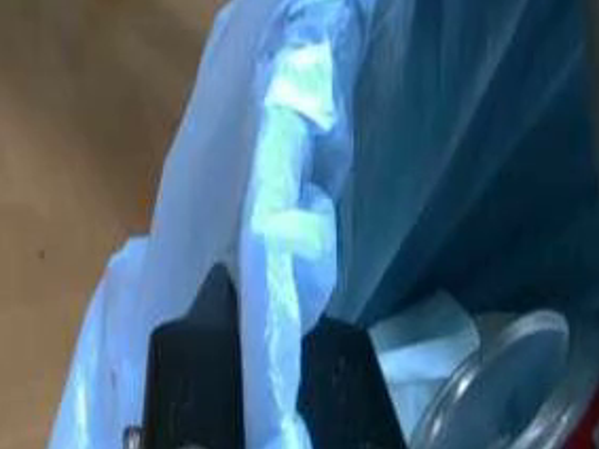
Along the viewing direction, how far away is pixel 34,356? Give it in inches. That's 35.4 inches.
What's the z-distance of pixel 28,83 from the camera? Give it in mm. Around 1094 millimetres.
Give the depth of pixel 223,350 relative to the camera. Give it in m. I'd estimate 0.116 metres.
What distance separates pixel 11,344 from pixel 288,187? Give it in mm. Best guess: 875 millimetres.
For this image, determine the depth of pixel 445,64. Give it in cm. Maybe 17.9 centimetres.
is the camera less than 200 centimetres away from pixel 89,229 yes
